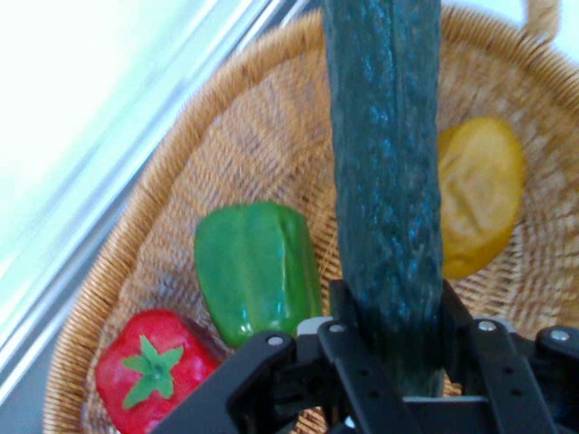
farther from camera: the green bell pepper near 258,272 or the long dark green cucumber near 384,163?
the green bell pepper
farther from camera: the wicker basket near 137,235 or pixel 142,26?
pixel 142,26
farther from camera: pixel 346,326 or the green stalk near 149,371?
the green stalk near 149,371
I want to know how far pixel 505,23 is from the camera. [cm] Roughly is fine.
30 centimetres from the camera.
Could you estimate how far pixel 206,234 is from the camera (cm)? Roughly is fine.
Pixel 206,234 sits about 31 centimetres away.
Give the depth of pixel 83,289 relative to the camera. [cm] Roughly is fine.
Looks like 31 centimetres.
